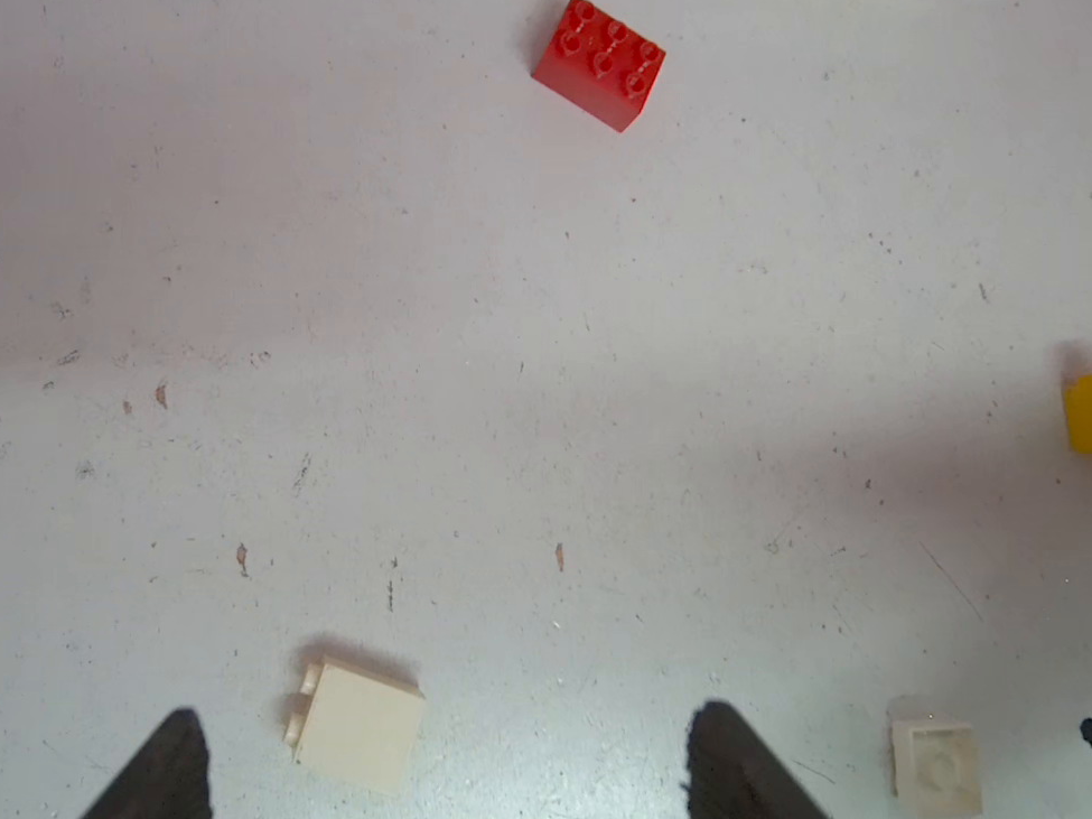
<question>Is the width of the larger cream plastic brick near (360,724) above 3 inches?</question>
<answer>no</answer>
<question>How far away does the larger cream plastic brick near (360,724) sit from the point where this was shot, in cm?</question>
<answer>25.9 centimeters</answer>
